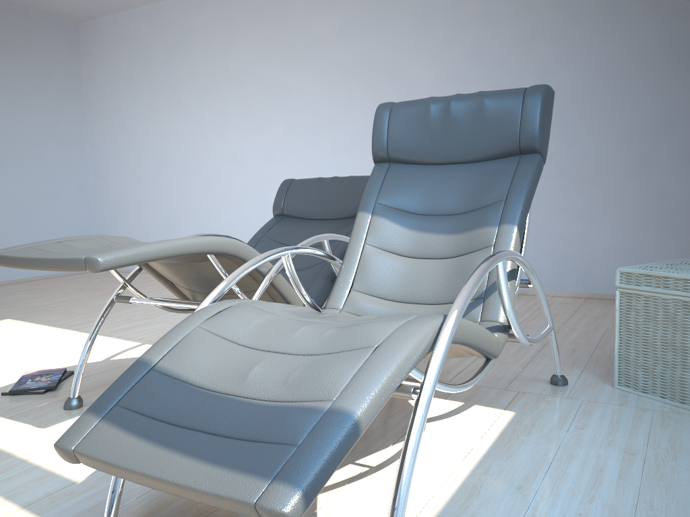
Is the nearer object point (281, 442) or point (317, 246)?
point (281, 442)

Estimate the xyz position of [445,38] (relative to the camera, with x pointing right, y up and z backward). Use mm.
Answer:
(812, 1790, -4847)

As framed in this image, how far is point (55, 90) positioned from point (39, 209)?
4.52 ft

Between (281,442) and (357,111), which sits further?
(357,111)

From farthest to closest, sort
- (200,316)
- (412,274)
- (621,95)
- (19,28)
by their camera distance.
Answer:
(19,28) → (621,95) → (412,274) → (200,316)

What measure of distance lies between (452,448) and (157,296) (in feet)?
12.7

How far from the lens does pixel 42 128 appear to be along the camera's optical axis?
6.67 m

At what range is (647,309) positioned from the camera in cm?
237

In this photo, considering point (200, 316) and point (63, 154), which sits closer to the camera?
point (200, 316)

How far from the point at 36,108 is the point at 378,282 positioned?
19.2 ft

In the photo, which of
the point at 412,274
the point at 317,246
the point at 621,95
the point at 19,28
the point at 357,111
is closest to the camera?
the point at 412,274

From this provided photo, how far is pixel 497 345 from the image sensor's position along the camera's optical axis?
185 cm

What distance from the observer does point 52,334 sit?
3.90m

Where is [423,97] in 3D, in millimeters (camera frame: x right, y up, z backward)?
(656, 1349, -4995)

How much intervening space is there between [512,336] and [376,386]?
1.17 meters

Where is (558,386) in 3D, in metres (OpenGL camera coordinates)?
(0.91, -0.55, -2.55)

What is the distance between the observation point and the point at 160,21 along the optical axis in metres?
6.38

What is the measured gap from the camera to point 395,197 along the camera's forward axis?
2440 millimetres

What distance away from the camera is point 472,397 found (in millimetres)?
2456

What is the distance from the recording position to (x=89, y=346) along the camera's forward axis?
2.54 meters

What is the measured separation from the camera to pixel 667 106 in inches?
162

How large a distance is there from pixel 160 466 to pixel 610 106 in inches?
164

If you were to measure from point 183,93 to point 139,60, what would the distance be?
0.76m
